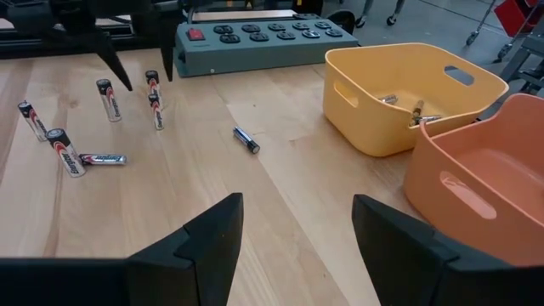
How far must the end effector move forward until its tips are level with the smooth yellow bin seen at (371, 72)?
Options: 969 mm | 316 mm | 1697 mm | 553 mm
316 mm
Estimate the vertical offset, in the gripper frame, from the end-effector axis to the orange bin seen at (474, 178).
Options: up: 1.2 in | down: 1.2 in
down: 1.2 in
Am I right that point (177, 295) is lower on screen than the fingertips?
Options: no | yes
yes
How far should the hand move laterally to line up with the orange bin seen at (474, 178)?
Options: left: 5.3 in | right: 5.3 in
right: 5.3 in
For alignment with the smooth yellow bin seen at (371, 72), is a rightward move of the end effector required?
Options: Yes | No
Yes
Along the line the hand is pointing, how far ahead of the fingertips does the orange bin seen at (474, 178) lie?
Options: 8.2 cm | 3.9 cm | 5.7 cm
8.2 cm
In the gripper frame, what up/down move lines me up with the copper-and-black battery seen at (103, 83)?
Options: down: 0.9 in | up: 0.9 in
up: 0.9 in
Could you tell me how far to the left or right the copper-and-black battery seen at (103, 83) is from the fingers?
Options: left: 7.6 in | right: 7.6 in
left: 7.6 in
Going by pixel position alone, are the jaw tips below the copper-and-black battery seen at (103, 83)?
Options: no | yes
yes
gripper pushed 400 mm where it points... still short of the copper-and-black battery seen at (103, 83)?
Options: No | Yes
No
